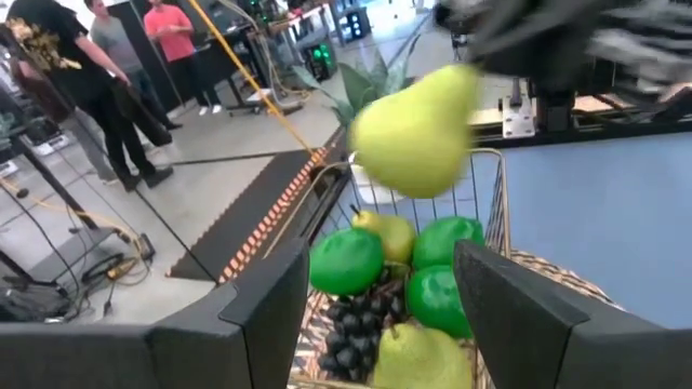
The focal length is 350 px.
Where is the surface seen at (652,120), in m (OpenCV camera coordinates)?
(0.451, -0.116, 0.515)

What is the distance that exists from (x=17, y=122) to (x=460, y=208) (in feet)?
9.035

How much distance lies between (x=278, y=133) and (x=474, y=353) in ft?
11.062

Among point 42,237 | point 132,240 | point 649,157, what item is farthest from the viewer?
point 42,237

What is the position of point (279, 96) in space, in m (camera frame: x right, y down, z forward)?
(-0.854, -1.247, 4.301)

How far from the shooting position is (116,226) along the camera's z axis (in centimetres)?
257.3

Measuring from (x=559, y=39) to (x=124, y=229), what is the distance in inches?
115.06

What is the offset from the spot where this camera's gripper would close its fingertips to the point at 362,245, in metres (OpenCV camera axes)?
(0.004, 0.029, 0.248)

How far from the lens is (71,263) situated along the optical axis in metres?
2.361

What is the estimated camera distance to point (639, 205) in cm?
42.0

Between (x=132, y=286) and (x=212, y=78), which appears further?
(x=212, y=78)

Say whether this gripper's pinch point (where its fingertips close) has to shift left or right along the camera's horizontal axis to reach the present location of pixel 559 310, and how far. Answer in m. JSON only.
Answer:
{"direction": "right", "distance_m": 0.028}

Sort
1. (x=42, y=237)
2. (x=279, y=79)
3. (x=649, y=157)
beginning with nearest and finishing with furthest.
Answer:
(x=649, y=157), (x=42, y=237), (x=279, y=79)

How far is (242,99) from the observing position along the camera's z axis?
14.541 ft

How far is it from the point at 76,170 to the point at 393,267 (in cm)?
431.6

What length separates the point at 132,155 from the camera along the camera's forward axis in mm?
3235

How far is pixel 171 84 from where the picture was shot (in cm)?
406.4

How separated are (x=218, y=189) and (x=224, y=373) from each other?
299.0 cm

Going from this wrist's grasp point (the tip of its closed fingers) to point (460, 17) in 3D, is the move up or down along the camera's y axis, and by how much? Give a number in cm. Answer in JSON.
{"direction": "up", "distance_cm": 17.0}

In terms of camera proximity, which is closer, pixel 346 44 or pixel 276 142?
pixel 276 142

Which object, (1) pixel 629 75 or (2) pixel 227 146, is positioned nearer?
(1) pixel 629 75

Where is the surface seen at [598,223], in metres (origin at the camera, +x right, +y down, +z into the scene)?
(0.300, 0.030, 0.417)

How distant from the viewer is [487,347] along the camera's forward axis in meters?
0.086

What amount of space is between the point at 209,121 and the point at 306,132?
2.117m

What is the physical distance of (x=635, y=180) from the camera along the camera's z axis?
0.455 meters

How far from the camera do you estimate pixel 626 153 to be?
0.503 meters

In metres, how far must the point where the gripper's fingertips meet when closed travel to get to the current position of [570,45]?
0.212
